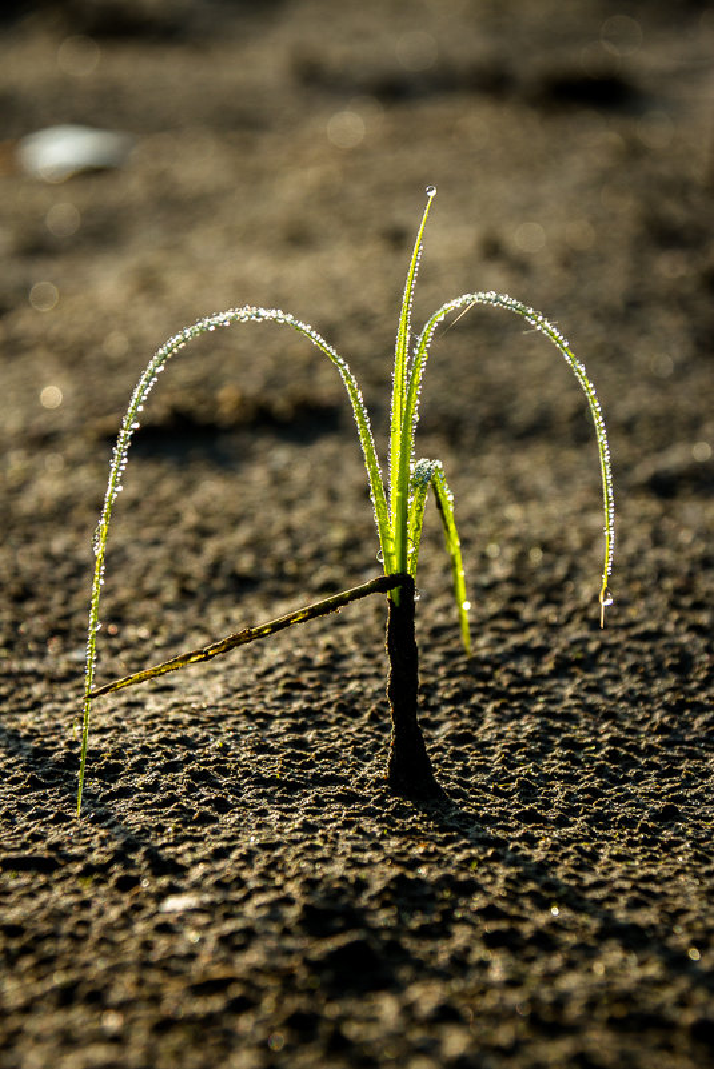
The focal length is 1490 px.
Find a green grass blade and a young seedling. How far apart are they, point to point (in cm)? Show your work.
Green grass blade: pixel (134, 425), depth ≈ 16.4 cm
Young seedling: pixel (387, 517), depth ≈ 17.5 cm
Gap across the image ≈ 3.0 cm
Depth gap = 17.5 - 16.4 = 1.1 cm
Straight-line distance = sqrt(gap across the image^2 + depth gap^2) = sqrt(3.0^2 + 1.1^2) = 3.2 cm
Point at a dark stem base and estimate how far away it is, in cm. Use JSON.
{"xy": [406, 707], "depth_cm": 18.6}
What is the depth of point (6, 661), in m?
0.237
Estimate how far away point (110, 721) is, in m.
0.214
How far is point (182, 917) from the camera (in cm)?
17.0
